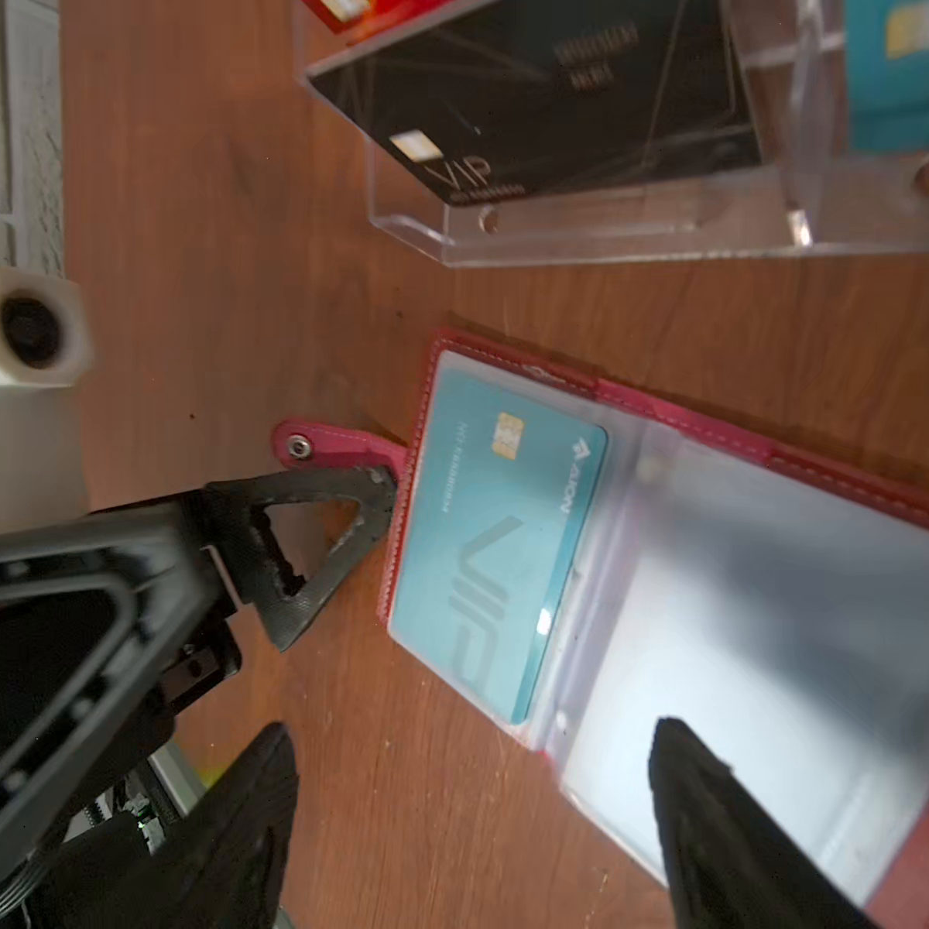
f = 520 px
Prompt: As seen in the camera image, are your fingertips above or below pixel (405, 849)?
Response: Above.

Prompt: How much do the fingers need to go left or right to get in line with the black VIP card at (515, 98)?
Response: 0.010 meters to the right.

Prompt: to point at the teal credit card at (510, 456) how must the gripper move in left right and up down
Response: 0.012 meters to the right / 0.022 meters up.

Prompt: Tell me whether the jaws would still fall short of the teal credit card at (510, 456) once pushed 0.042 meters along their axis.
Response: Yep.

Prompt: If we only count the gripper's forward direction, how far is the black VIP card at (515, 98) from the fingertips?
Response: 0.062 meters.

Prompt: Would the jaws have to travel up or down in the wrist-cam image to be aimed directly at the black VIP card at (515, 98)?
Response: Up.

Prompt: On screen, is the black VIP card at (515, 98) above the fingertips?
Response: Yep.

